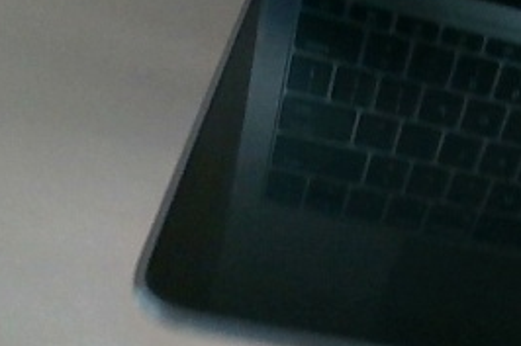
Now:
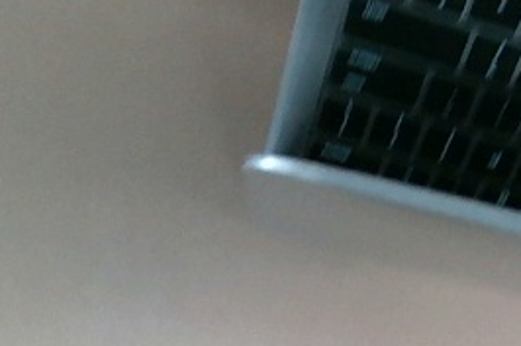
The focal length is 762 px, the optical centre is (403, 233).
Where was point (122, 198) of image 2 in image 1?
out of view
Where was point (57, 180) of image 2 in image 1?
out of view
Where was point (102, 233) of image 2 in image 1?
out of view
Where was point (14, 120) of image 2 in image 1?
out of view
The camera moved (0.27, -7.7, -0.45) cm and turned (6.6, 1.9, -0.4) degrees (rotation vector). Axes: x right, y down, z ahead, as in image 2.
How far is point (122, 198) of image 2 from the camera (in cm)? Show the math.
Same point in image 1: out of view, so can't triangulate
Depth by eye ≈ 29.1 cm
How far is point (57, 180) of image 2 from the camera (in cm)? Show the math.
Same point in image 1: out of view, so can't triangulate
Depth by eye ≈ 28.6 cm
